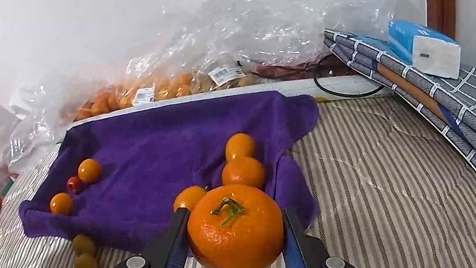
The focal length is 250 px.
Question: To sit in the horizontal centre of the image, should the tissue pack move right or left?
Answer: left

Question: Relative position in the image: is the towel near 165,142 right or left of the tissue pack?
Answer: left

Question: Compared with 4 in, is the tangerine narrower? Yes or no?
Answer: yes

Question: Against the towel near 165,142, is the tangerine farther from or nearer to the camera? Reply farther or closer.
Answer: closer

